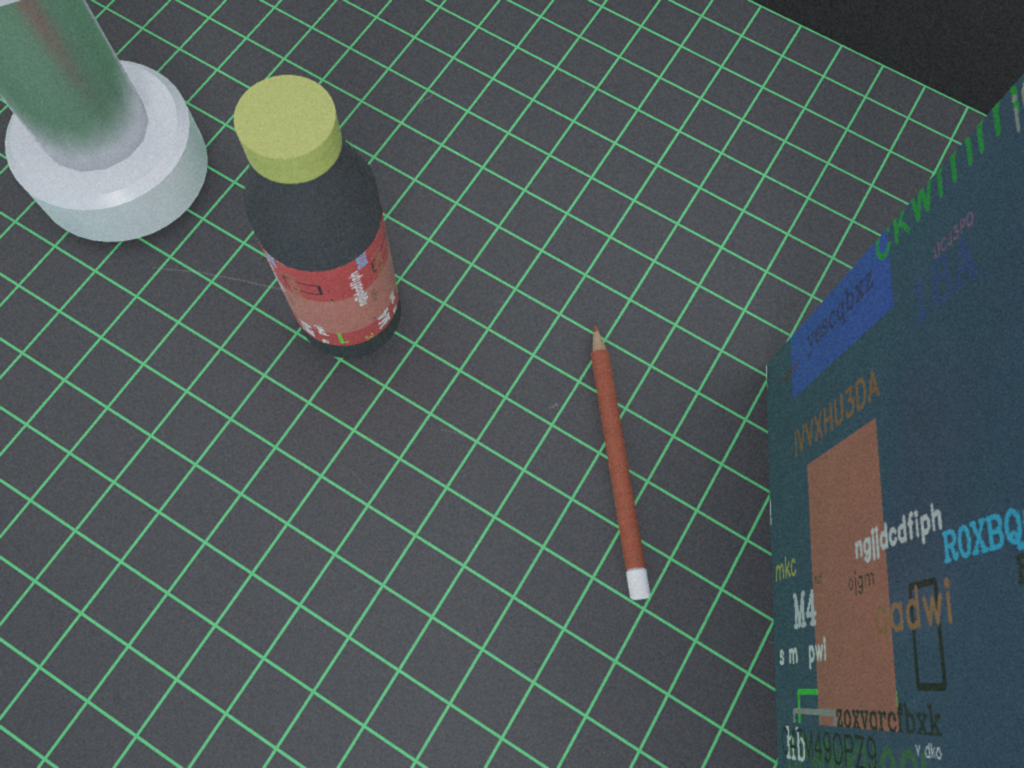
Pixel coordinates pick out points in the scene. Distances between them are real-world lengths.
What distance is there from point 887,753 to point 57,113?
36.1 cm

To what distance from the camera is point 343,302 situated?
324 millimetres

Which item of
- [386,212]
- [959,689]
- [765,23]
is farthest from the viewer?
[765,23]

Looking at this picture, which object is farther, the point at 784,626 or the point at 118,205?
the point at 118,205

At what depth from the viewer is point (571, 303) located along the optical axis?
39.0 cm

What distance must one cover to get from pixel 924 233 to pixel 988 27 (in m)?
0.536

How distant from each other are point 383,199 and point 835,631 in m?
0.268

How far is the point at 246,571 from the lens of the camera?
0.343m

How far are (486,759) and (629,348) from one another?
0.181 metres

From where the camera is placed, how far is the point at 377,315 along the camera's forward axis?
1.149ft

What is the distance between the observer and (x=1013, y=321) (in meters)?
0.197

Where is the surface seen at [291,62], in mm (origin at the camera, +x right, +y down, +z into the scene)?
(-111, -162, 429)

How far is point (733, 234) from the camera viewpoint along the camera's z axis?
40.5 centimetres

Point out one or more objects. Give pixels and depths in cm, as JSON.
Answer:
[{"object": "pen", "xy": [619, 471], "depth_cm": 35.5}]

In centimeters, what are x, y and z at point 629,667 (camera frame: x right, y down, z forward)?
(4.6, 11.2, 33.6)

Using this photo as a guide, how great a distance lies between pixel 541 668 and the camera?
335mm

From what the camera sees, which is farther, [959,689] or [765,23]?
[765,23]

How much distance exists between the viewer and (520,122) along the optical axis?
0.422 m
